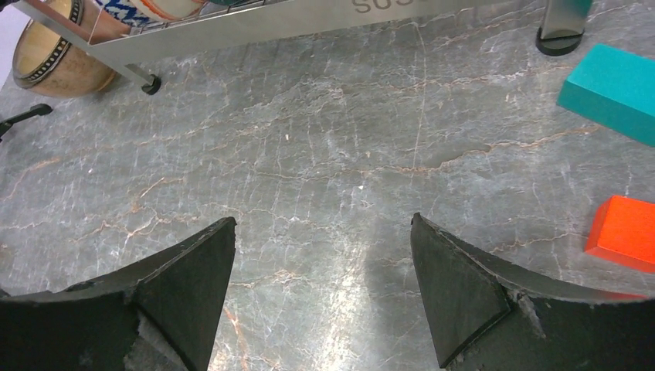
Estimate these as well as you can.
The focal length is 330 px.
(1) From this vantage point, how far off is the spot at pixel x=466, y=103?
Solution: From the viewpoint of this photo, the spot at pixel x=466, y=103 is 21 centimeters away.
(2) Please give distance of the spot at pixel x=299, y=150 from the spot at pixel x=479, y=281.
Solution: The actual distance between the spot at pixel x=299, y=150 and the spot at pixel x=479, y=281 is close to 20 centimeters.
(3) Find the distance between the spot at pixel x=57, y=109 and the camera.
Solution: The estimated depth of the spot at pixel x=57, y=109 from the camera is 47 centimeters.
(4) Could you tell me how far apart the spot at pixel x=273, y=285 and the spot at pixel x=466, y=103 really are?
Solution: The distance separating the spot at pixel x=273, y=285 and the spot at pixel x=466, y=103 is roughly 18 centimeters.
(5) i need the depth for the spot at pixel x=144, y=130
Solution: From the lens, the spot at pixel x=144, y=130 is about 36 centimeters away.
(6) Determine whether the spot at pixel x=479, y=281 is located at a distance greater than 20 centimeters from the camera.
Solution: No
